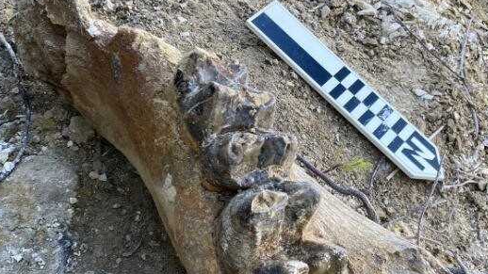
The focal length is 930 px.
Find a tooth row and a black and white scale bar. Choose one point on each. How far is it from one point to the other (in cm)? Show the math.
Tooth row: at (280, 249), depth ~ 61.2 cm
Black and white scale bar: at (347, 91), depth ~ 87.8 cm
Offset across the image ~ 13.7 cm
Depth offset = 87.8 - 61.2 = 26.6 cm
Total distance = sqrt(offset across the image**2 + depth offset**2) = sqrt(13.7**2 + 26.6**2) = 29.9 cm
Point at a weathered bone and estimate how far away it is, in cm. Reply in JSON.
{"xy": [261, 229], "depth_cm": 60.3}
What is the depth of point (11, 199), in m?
0.730
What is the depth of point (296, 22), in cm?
90.8
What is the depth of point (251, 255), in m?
0.606
